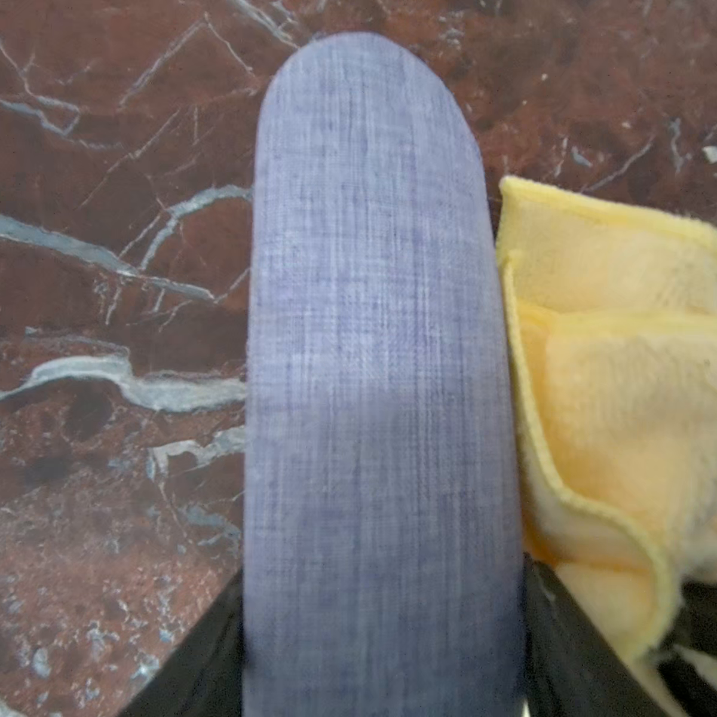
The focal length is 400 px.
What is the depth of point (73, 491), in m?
0.129
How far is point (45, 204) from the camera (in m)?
0.123
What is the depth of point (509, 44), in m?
0.118
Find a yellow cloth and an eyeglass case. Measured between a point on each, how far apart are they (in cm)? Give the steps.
Yellow cloth: at (650, 403), depth ≈ 8.6 cm
Eyeglass case: at (376, 372), depth ≈ 7.8 cm
Offset in the image plane ≈ 5.8 cm
Depth offset = 8.6 - 7.8 = 0.8 cm
Distance = √(offset in the image plane² + depth offset²) = √(5.8² + 0.8²) = 5.9 cm
